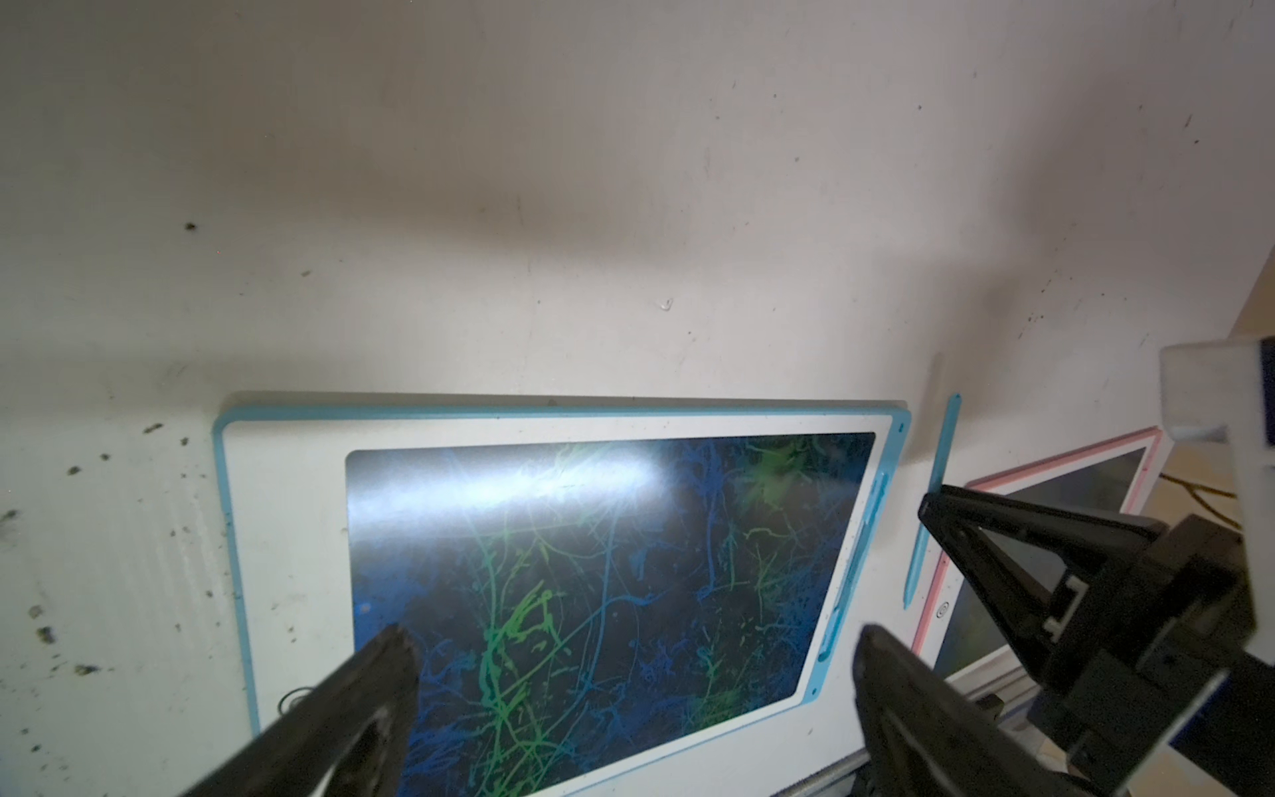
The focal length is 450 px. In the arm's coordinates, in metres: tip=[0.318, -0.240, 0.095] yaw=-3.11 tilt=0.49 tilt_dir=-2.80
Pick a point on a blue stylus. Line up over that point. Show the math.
Blue stylus: pixel (953, 402)
Where the gripper would land: (537, 479)
Error right in the image ≈ 0.242 m
Error up in the image ≈ -0.007 m (as if seen from straight overhead; perspective puts the point's pixel above the landing spot)
Image right, in the arm's axes = (cos(yaw), sin(yaw)) = (cos(-3.11), sin(-3.11)) = (-1.000, -0.032)
Image up, in the arm's axes = (-sin(yaw), cos(yaw)) = (0.032, -1.000)
Move = error right × image right + error up × image up = 0.242 × (-1.000, -0.032) + (-0.007) × (0.032, -1.000) = (-0.242, -0.001) m
New position = tip + move = (0.318, -0.240) + (-0.242, -0.001) = (0.076, -0.241) m
Length of the move = √((-0.242)² + (-0.001)²) = 0.242 m
Already lined up (within 0.02 m)? 0.242 ≥ 0.02, so no
